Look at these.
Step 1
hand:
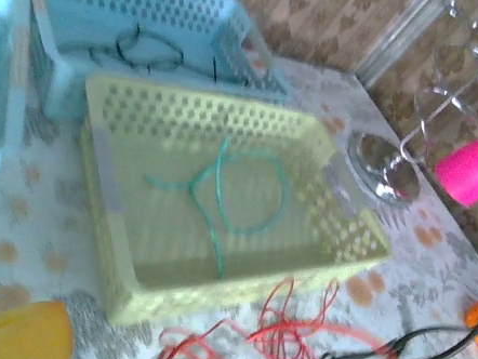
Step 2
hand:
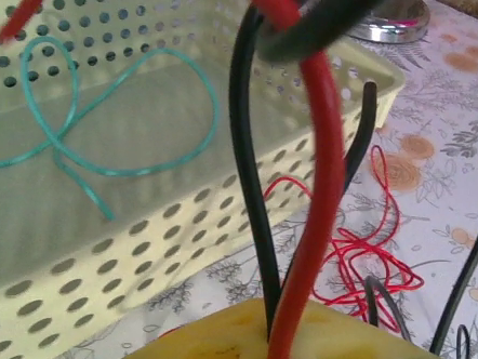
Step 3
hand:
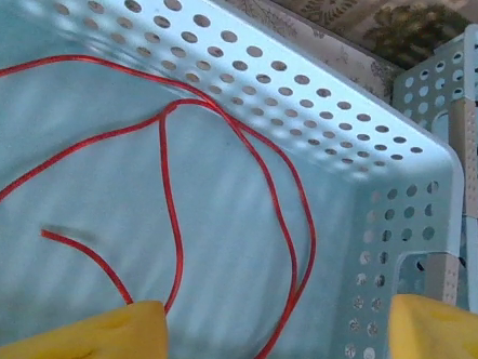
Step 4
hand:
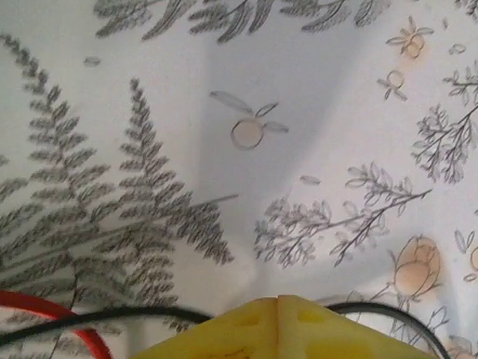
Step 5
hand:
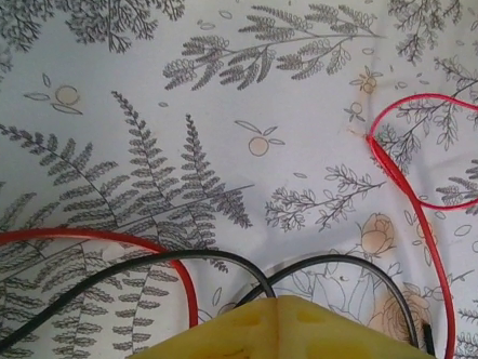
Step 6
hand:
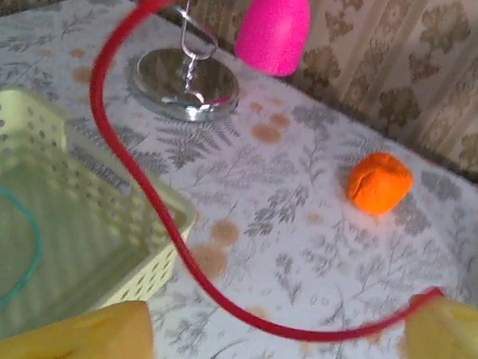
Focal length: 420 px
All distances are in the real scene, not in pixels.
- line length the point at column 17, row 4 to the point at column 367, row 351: 0.663 m.
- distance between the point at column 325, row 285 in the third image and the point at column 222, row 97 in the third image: 0.141 m.
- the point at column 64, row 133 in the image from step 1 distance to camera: 0.426 m.
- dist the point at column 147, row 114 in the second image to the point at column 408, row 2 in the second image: 0.348 m.
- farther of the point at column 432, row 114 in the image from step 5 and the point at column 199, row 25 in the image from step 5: The point at column 432, row 114 in the image from step 5.
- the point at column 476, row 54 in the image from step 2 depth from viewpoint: 0.452 m.
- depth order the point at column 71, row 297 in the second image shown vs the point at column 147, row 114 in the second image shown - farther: The point at column 147, row 114 in the second image shown.
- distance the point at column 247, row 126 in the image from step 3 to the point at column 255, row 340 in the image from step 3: 0.131 m.
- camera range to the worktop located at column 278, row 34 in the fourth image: 0.114 m.
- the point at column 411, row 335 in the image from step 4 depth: 0.121 m.
